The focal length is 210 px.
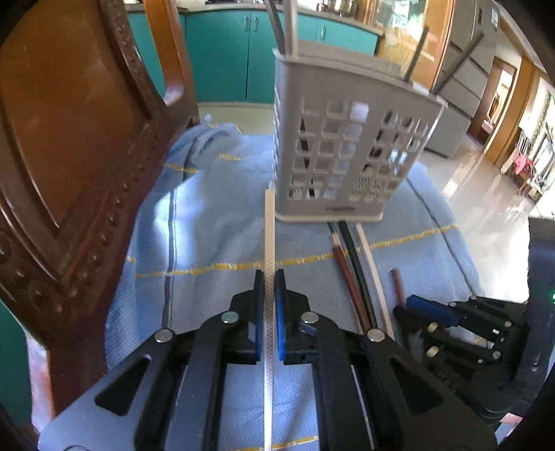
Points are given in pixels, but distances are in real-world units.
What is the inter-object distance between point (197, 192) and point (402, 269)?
0.235m

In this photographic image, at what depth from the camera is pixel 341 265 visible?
0.608ft

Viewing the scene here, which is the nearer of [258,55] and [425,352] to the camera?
[425,352]

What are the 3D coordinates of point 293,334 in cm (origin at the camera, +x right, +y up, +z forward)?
(1.0, -4.3, 7.5)

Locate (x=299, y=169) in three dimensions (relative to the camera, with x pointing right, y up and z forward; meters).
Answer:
(0.024, 0.042, 0.158)

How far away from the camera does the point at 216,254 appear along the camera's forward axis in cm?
18.3

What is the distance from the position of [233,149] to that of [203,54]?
1276 millimetres

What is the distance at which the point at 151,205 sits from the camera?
21.3 cm

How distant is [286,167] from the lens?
15.6cm

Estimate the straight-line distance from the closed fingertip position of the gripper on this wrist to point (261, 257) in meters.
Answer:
0.058

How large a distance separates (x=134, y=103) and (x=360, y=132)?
17.5 cm

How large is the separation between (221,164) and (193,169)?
3.6 cm

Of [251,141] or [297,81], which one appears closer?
[297,81]

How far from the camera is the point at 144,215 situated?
205 millimetres

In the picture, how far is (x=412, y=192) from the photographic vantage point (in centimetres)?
26.4

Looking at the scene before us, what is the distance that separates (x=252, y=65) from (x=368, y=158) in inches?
54.36

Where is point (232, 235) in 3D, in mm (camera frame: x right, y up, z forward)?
(-34, -9, 198)

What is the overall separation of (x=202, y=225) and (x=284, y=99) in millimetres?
136

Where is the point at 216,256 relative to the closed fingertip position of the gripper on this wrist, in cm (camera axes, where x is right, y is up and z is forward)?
(-4.5, 0.7, 5.2)

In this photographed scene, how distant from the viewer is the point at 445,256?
0.198 meters

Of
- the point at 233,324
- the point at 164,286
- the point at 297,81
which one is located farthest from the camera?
the point at 164,286

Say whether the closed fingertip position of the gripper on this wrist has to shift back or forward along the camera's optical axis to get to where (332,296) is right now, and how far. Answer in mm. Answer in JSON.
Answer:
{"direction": "forward", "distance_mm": 41}

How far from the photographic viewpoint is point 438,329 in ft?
0.370

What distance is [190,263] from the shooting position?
175mm

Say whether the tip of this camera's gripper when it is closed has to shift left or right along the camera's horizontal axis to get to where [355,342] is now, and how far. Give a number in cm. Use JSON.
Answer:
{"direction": "right", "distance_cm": 3.3}

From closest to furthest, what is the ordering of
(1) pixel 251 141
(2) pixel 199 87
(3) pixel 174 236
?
1. (3) pixel 174 236
2. (1) pixel 251 141
3. (2) pixel 199 87

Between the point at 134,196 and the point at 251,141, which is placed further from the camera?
the point at 251,141
